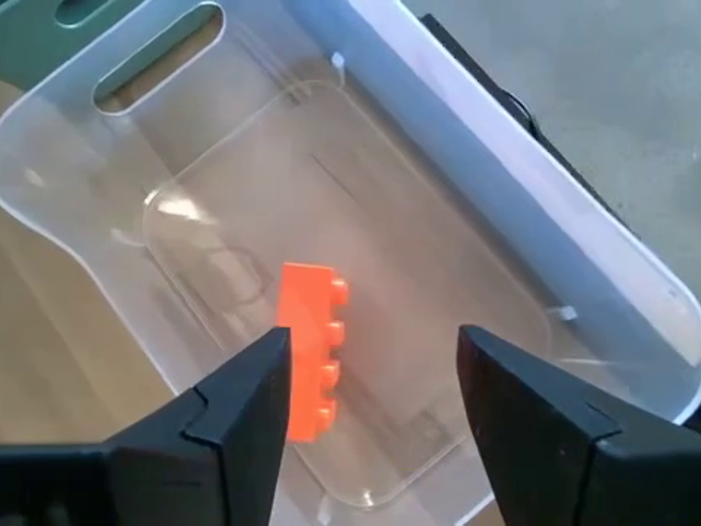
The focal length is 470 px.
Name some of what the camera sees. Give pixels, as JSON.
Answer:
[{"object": "clear plastic bin", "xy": [618, 292]}]

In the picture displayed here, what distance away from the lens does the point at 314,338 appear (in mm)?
175

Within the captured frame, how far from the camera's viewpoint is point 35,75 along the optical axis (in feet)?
0.637

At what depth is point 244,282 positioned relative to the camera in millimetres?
220

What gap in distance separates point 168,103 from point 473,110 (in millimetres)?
157

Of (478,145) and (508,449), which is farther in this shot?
(478,145)

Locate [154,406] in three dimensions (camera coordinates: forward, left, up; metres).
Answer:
(0.212, 0.090, -0.066)

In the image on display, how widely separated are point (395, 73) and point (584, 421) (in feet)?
0.517

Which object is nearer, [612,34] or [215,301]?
[215,301]

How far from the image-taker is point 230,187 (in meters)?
0.226

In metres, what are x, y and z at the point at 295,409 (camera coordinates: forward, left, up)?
(0.172, 0.020, -0.053)

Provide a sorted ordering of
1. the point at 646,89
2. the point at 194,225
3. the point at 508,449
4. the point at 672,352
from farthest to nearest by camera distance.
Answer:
1. the point at 646,89
2. the point at 194,225
3. the point at 672,352
4. the point at 508,449

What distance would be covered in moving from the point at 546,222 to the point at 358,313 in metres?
0.090

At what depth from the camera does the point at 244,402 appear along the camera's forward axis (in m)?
0.069

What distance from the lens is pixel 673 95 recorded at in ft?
2.208

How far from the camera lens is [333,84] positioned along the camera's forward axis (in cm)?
23.0

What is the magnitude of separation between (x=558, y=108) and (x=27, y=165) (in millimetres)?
681

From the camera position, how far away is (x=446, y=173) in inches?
8.58
